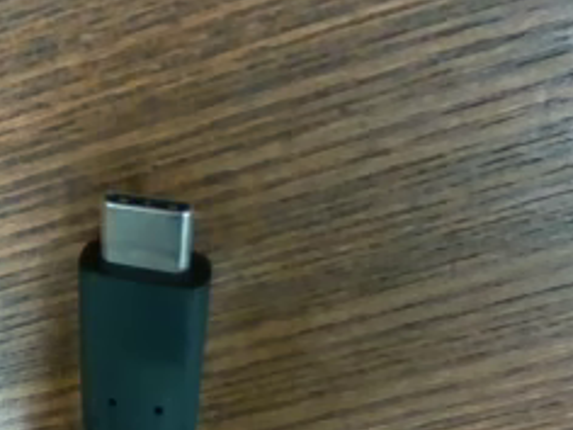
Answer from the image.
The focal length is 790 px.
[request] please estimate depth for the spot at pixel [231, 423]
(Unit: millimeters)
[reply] 91 millimeters
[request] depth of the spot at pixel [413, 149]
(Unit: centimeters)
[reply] 7.6 centimeters
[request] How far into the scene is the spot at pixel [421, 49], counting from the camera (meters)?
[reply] 0.071 meters
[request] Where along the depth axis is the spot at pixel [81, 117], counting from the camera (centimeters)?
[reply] 6.8 centimeters
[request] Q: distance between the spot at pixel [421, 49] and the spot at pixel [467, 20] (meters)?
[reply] 0.004 meters
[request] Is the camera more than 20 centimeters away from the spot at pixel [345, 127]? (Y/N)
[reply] N
